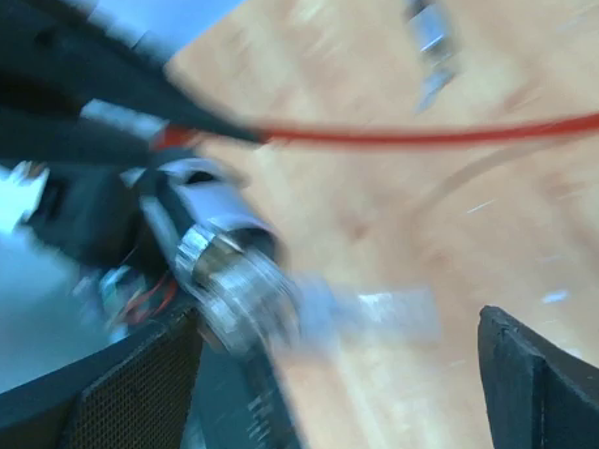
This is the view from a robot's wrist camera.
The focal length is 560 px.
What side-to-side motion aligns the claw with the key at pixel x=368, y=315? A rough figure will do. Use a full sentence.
The left/right displacement of the key at pixel x=368, y=315 relative to the tool tip is 1 cm right.

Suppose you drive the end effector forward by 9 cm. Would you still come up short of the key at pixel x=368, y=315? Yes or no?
yes

